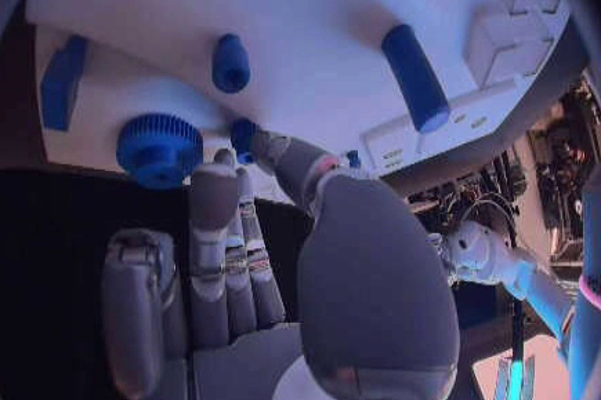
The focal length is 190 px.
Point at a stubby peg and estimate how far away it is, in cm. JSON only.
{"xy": [231, 65], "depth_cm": 5.0}
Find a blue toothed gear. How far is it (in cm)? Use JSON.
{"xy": [159, 151], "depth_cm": 9.5}
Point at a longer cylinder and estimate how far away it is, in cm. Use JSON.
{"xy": [416, 76], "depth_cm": 5.4}
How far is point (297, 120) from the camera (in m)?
0.116
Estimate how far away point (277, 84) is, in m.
0.083
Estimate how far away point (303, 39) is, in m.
0.061
